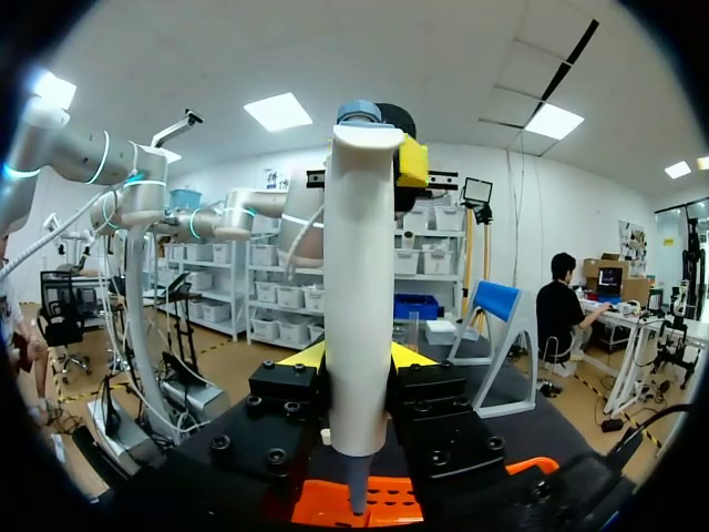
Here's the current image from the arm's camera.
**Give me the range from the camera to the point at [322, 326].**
about 8.3 feet

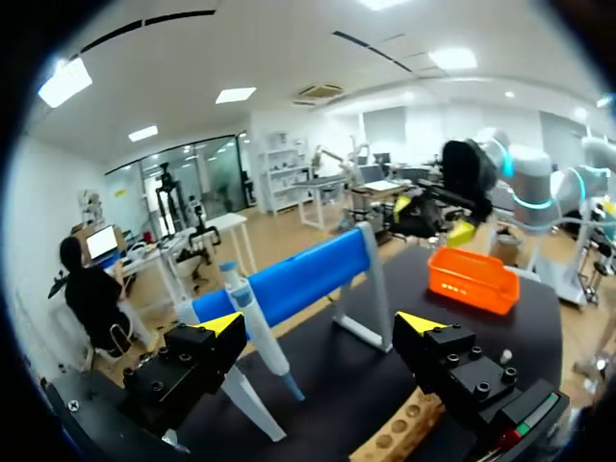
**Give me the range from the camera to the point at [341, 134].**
about 18.3 feet

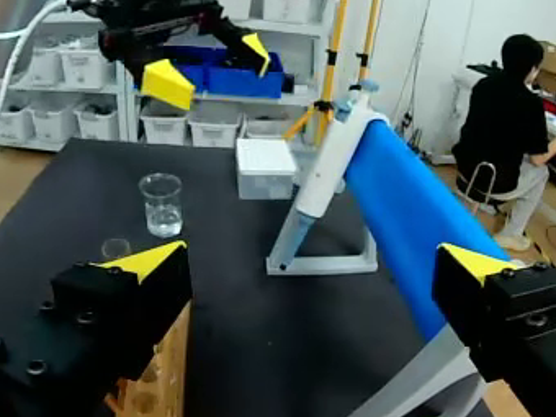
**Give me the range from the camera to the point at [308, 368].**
about 1.2 feet

